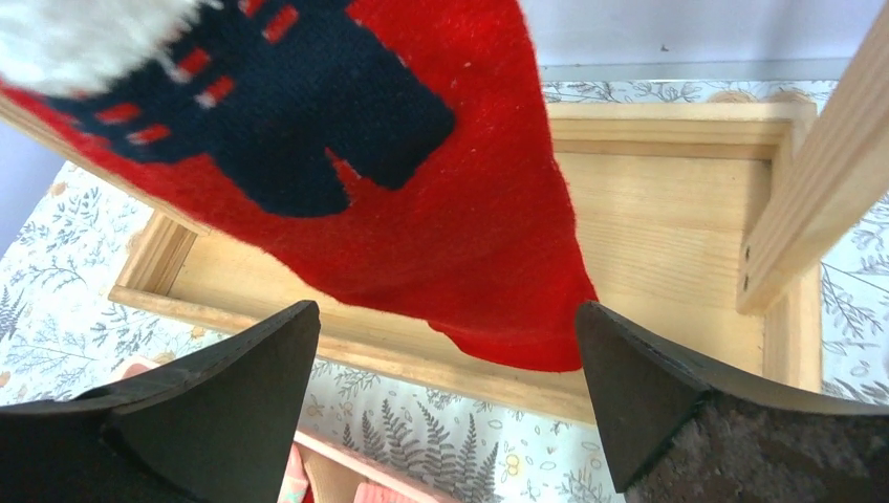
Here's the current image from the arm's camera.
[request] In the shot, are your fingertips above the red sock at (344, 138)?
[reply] no
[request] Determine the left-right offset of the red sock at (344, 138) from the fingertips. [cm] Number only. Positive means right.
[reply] -1.6
